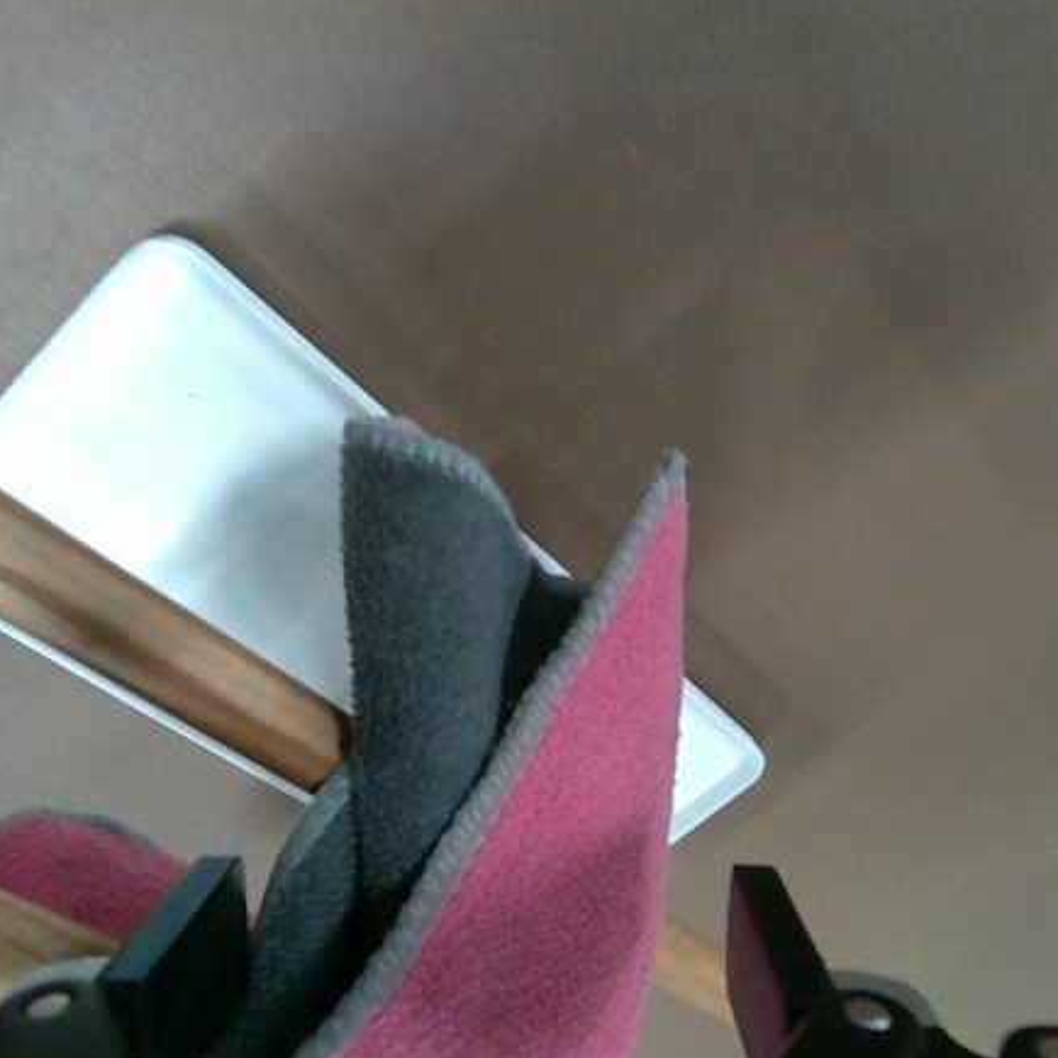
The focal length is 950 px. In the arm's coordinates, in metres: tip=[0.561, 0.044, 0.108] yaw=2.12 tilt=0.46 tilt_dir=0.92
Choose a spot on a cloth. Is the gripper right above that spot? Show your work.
Cloth: pixel (515, 781)
Where the gripper would land: (487, 928)
Gap right in the image ~ 0.005 m
Gap up in the image ~ 0.038 m
Image right, in the arm's axes = (cos(yaw), sin(yaw)) = (cos(2.12), sin(2.12)) = (-0.522, 0.853)
Image up, in the arm's axes = (-sin(yaw), cos(yaw)) = (-0.853, -0.522)
Move = gap right * image right + gap up * image up = 0.005 * (-0.522, 0.853) + 0.038 * (-0.853, -0.522) = (-0.035, -0.016) m
Target = tip + move = (0.561, 0.044) + (-0.035, -0.016) = (0.526, 0.028) m
Distance to move = sqrt((-0.035)**2 + (-0.016)**2) = 0.038 m
Lined up (within 0.02 m)? 0.038 >= 0.02, so no
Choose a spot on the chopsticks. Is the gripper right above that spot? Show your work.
Chopsticks: pixel (125, 635)
Where the gripper would land: (487, 928)
Gap right in the image ~ -0.047 m
Gap up in the image ~ 0.063 m
Image right, in the arm's axes = (cos(yaw), sin(yaw)) = (cos(2.12), sin(2.12)) = (-0.522, 0.853)
Image up, in the arm's axes = (-sin(yaw), cos(yaw)) = (-0.853, -0.522)
Move = gap right * image right + gap up * image up = -0.047 * (-0.522, 0.853) + 0.063 * (-0.853, -0.522) = (-0.029, -0.073) m
Target = tip + move = (0.561, 0.044) + (-0.029, -0.073) = (0.532, -0.029) m
Distance to move = sqrt((-0.029)**2 + (-0.073)**2) = 0.079 m
Lined up (within 0.02 m)? 0.079 >= 0.02, so no
